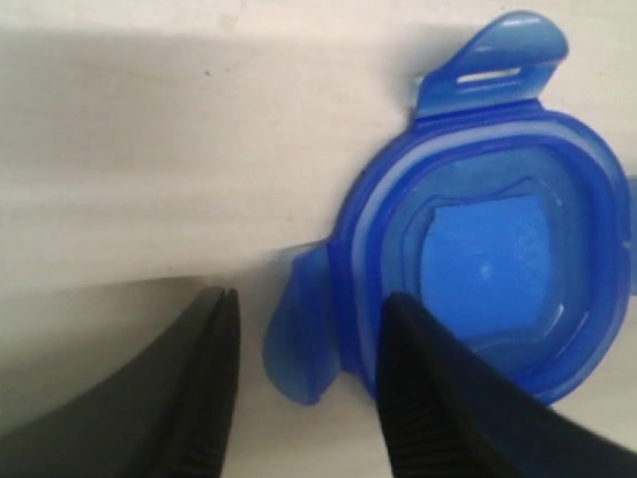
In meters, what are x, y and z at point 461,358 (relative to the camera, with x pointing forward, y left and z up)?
(0.089, -0.022, -0.018)

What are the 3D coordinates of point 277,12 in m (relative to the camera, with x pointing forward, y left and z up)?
(0.121, 0.009, 0.049)

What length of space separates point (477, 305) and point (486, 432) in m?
0.080

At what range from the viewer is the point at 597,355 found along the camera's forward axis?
153mm

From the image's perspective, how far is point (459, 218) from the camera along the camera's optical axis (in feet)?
0.456

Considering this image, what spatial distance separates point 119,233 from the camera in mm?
121

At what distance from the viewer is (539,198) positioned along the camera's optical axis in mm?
144

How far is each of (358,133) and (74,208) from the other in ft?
0.211

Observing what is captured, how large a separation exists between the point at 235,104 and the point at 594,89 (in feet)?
0.310

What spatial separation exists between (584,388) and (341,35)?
0.122 metres

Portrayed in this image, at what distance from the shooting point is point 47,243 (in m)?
0.117

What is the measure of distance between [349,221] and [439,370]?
54 mm

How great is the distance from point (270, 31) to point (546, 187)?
0.256ft

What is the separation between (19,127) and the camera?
0.111 m

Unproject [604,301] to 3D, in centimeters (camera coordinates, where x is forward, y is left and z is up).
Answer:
(15.2, -7.5, -1.6)

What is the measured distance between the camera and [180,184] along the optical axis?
0.123 m

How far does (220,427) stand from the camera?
0.342ft

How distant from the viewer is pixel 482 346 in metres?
0.147
